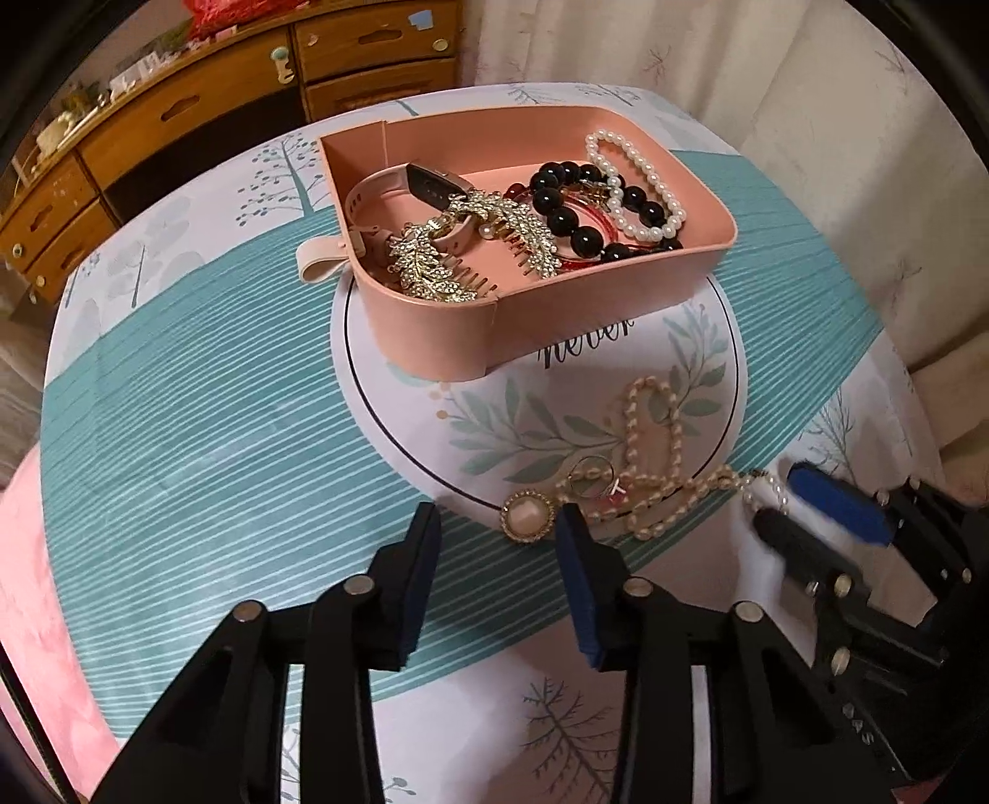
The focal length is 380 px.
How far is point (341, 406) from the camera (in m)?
0.139
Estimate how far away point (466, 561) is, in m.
0.124
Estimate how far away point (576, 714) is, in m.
0.107
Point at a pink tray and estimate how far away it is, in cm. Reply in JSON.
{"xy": [496, 149], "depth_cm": 17.8}
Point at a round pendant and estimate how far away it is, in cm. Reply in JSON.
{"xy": [526, 512], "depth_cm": 12.9}
